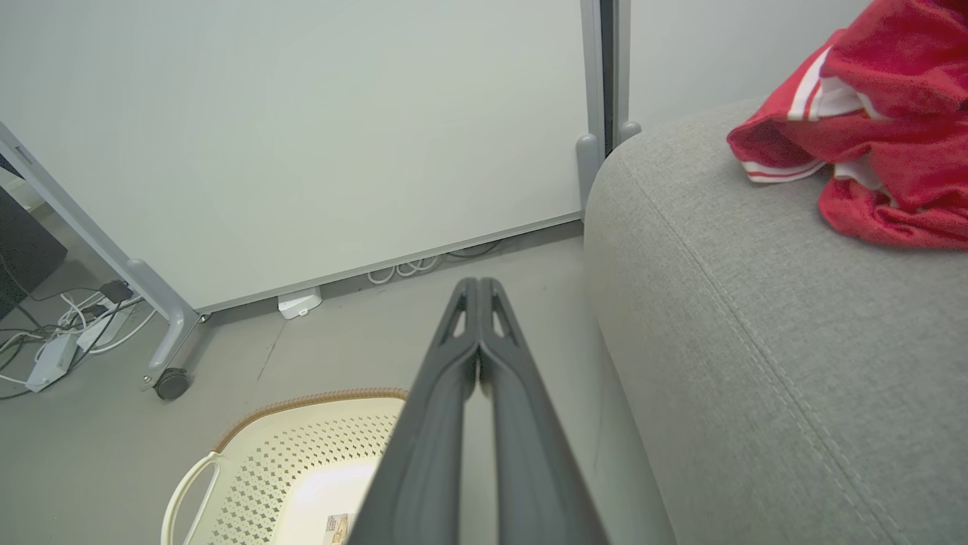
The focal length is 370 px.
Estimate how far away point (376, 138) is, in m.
0.639
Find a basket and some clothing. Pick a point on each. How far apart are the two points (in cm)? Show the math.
Basket: pixel (302, 454), depth ~ 52.5 cm
Clothing: pixel (870, 152), depth ~ 20.5 cm
Gap across the image ~ 58.9 cm
Depth gap = 52.5 - 20.5 = 32.0 cm
Straight-line distance = sqrt(gap across the image**2 + depth gap**2) = sqrt(58.9**2 + 32.0**2) = 67.0 cm
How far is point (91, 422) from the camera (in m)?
0.755
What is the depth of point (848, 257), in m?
0.203
